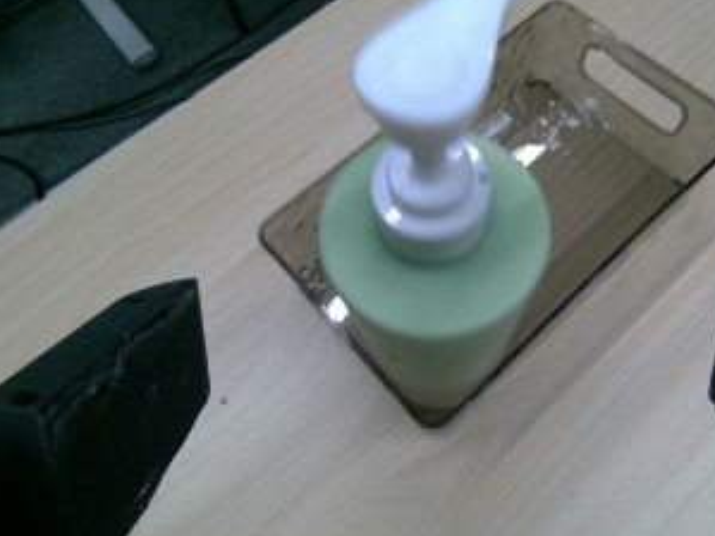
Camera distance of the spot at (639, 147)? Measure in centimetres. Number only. 36.6
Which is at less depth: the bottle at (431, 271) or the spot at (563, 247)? bottle at (431, 271)
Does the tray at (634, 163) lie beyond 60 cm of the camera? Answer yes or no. No
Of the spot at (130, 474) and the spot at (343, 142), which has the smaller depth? spot at (130, 474)
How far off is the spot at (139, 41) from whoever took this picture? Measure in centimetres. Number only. 129.2
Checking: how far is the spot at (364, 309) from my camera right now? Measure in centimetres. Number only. 16.1
